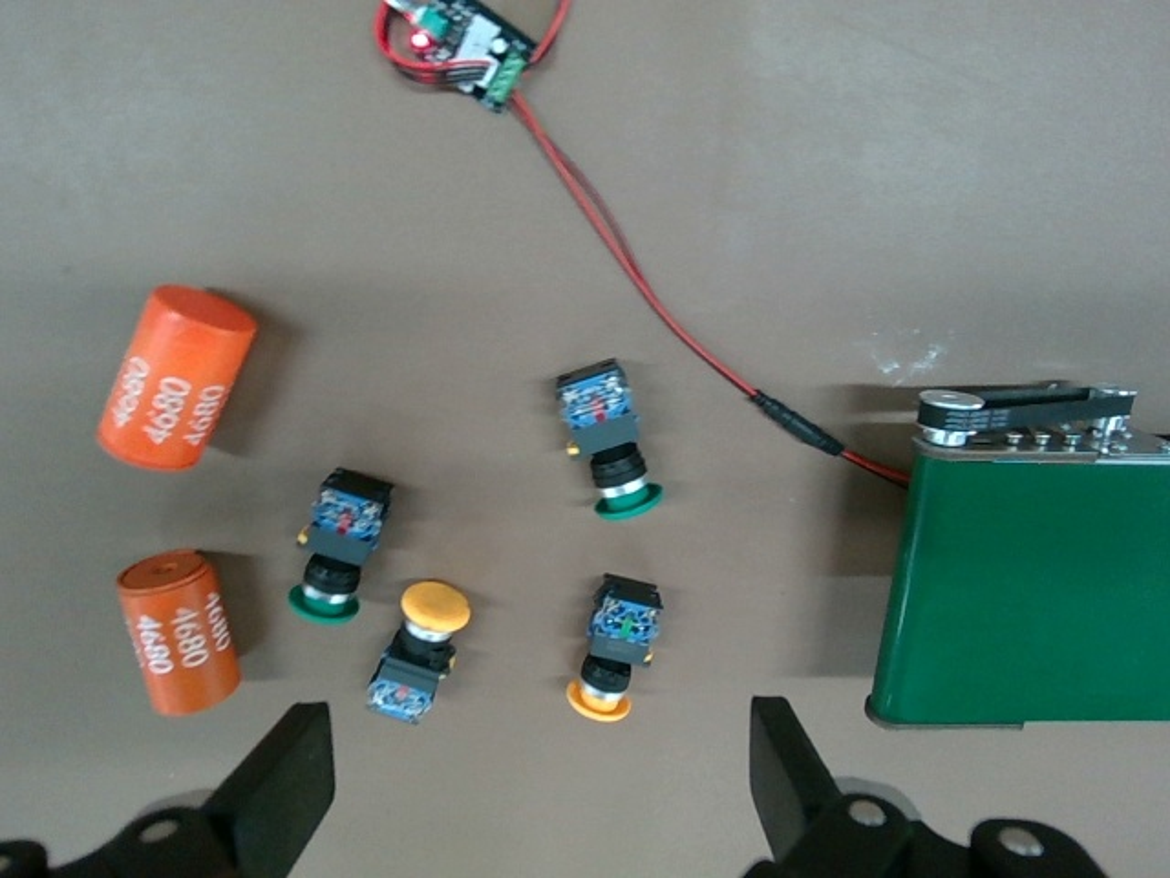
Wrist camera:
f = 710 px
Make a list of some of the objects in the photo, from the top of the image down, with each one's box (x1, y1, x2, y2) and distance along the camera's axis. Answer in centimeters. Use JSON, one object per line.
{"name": "small circuit board", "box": [389, 0, 536, 113], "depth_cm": 31.1}
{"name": "orange cylinder", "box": [97, 285, 258, 470], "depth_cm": 32.2}
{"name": "green metal battery", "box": [868, 417, 1170, 726], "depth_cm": 34.8}
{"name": "orange cylinder", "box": [117, 551, 241, 715], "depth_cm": 37.3}

